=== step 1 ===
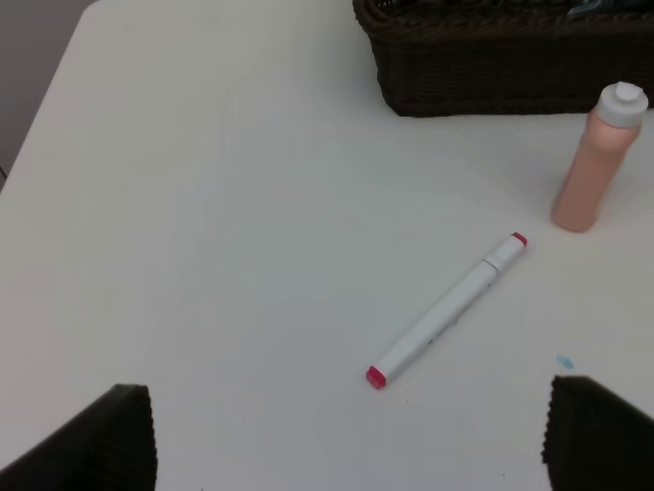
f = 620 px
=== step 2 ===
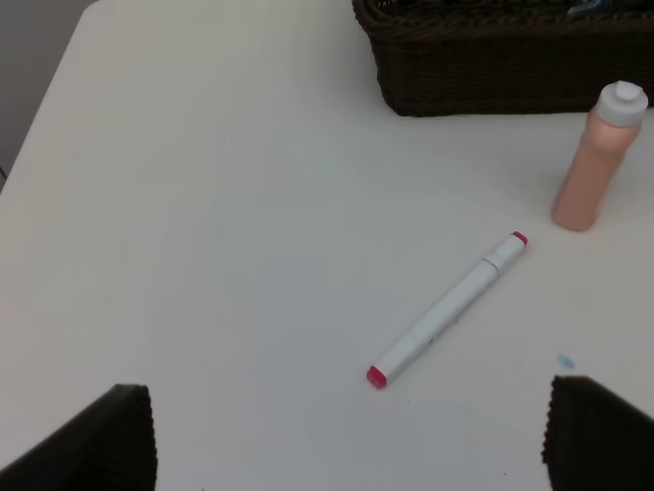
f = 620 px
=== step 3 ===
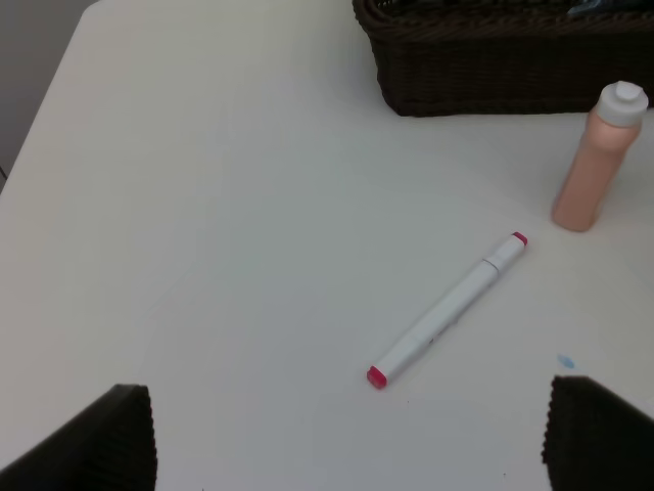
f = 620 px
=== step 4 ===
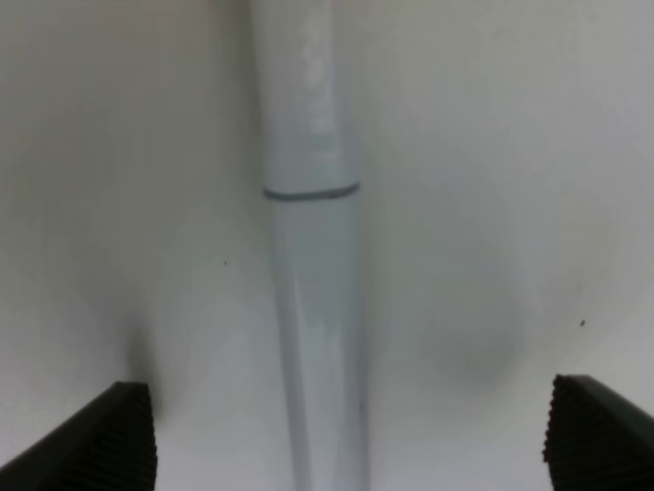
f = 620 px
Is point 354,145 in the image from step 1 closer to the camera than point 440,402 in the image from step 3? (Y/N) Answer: N
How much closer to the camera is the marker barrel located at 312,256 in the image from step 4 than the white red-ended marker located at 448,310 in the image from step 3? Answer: 27.6 cm
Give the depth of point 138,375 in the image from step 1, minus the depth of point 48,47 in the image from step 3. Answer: -42.8 cm
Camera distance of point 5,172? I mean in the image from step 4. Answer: 9.8 cm
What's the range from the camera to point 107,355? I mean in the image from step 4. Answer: 11.4 cm
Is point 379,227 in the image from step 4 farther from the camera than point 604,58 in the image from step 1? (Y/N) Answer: N
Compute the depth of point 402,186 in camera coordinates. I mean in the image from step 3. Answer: 46.5 cm
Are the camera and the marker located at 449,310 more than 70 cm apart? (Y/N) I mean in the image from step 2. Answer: N
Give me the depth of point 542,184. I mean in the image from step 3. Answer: 46.0 cm
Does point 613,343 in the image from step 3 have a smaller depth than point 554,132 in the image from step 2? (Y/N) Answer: Y
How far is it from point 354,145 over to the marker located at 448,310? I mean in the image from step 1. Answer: 17.3 cm
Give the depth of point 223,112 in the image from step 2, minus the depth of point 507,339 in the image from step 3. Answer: 14.6 cm
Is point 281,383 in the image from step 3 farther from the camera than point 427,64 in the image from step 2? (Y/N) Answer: N
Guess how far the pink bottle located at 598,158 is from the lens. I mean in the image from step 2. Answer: 37.3 cm
